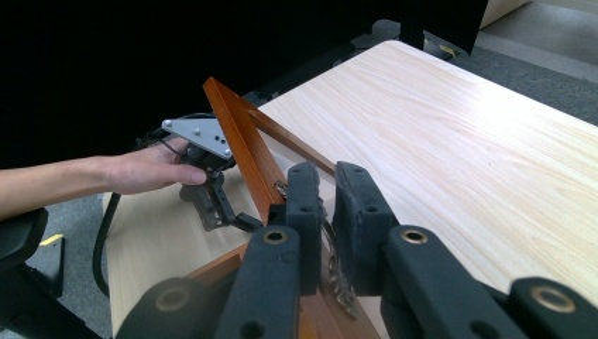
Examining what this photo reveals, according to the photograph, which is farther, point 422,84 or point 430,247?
point 422,84

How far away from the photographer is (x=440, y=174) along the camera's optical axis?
376mm

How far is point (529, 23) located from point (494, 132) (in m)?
1.781

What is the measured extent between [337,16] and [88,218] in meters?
1.500

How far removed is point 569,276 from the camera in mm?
274

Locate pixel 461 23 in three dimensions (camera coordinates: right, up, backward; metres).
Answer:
(0.742, 0.662, -1.383)

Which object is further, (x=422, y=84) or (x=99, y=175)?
(x=422, y=84)

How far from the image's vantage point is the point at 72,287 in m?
1.212

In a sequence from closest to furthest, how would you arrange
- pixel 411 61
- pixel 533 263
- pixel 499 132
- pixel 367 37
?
pixel 533 263, pixel 499 132, pixel 411 61, pixel 367 37

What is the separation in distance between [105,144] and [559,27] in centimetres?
221.1

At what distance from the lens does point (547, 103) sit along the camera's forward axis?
1.278m

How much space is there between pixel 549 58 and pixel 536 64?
0.068m

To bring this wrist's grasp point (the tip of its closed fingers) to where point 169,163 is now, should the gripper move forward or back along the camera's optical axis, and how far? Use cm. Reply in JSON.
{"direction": "forward", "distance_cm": 23.8}

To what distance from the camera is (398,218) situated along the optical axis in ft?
1.153

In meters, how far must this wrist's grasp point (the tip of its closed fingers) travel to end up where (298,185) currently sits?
0.021

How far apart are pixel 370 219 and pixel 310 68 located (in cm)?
147.4

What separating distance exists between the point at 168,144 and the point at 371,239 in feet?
1.062

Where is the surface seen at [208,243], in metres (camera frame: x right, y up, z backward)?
(-0.115, -0.095, -0.389)

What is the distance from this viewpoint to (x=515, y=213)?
322 mm

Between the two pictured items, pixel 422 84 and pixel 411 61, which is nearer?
pixel 422 84

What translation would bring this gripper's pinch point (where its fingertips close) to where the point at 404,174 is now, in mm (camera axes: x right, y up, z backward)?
(125, 0, -277)

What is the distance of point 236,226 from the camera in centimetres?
35.7

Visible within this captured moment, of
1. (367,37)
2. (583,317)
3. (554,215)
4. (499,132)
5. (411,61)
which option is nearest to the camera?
(583,317)

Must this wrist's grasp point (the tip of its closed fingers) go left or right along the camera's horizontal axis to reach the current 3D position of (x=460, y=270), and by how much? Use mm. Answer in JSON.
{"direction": "right", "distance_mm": 23}

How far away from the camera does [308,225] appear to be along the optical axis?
0.079 metres

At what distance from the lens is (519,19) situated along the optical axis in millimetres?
1710

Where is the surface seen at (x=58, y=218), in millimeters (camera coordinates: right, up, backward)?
(-1180, -241, -1495)
